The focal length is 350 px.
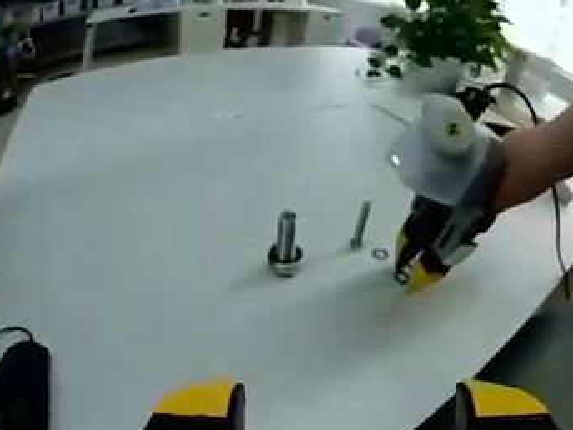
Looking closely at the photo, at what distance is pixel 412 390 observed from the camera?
0.851 ft

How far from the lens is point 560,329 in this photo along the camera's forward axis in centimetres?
28.4

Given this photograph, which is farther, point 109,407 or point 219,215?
point 219,215

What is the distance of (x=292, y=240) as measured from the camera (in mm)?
339

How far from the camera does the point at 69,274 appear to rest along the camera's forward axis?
1.095ft

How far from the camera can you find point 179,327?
0.30 meters

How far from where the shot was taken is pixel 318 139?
615mm

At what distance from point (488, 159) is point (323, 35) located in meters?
3.56

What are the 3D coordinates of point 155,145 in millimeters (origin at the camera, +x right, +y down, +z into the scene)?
(-223, -116, 559)

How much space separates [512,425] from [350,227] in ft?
1.20

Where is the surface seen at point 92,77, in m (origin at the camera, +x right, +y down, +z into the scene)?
(-0.597, -0.407, 0.885)

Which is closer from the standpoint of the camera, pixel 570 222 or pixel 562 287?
pixel 562 287

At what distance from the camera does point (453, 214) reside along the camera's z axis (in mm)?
277

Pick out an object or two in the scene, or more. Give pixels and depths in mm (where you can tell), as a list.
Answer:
- stud (285, 237): 334 mm
- black mouse (20, 402)
- potted plant (445, 34): 850 mm

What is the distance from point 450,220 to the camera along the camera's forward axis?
0.919 feet

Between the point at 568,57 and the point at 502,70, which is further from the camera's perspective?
the point at 568,57

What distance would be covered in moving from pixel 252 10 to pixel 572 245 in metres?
4.13

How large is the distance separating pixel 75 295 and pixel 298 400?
0.25 metres
